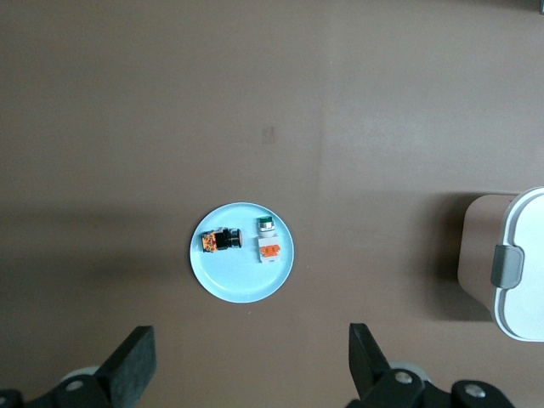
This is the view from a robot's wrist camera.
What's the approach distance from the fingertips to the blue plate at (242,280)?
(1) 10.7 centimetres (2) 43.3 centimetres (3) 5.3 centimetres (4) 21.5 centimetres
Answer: 2
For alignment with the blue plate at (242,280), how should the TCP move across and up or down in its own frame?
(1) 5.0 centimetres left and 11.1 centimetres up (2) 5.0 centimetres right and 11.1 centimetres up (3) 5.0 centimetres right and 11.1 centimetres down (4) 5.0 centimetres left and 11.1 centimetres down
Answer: 4
